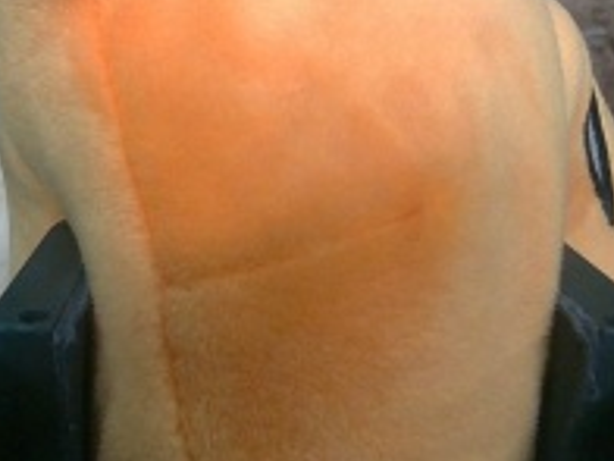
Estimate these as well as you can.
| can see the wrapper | no |
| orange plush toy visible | yes |
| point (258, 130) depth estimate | 70 millimeters |
